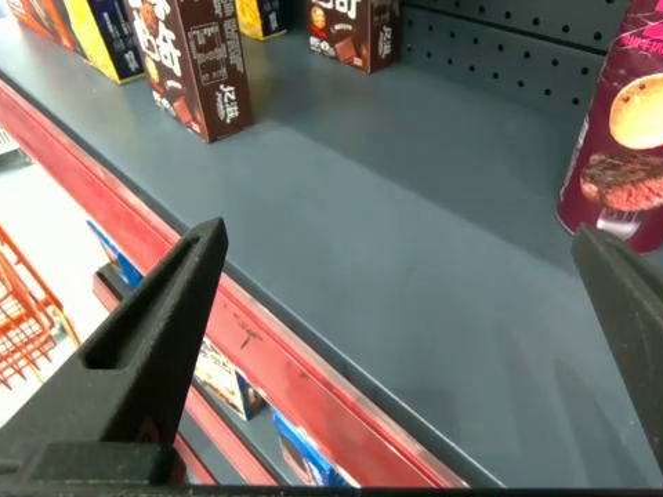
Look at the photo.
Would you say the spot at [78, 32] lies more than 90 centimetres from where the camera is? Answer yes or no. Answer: No
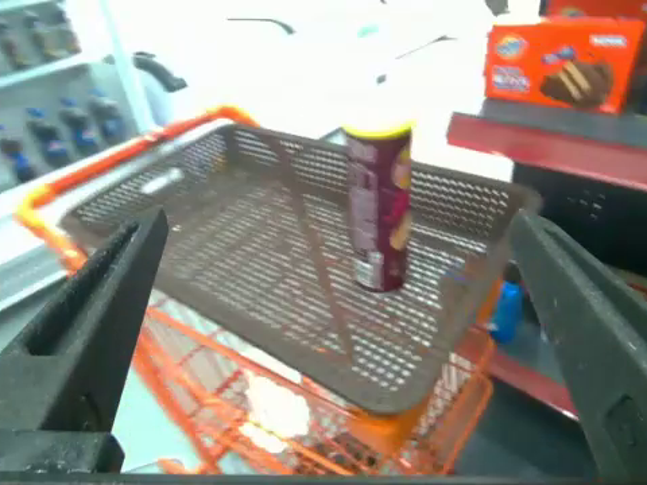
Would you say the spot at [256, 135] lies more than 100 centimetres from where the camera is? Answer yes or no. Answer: No
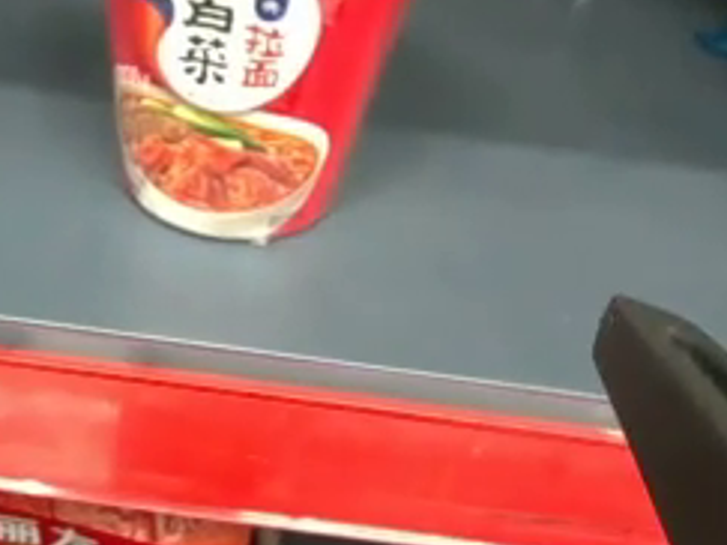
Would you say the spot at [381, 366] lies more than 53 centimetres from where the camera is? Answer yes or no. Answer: No
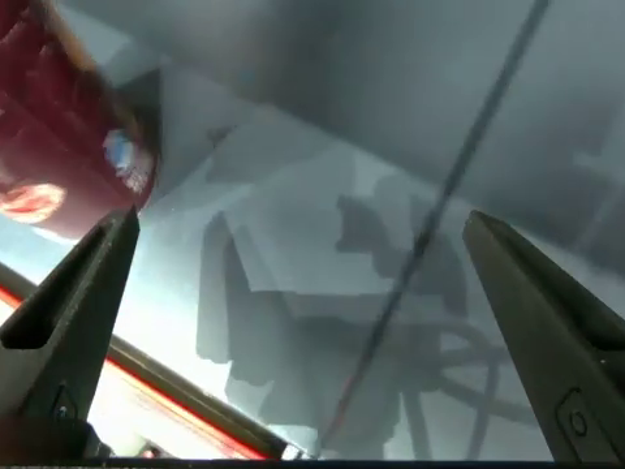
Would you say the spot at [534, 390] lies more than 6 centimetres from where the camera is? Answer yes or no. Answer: Yes
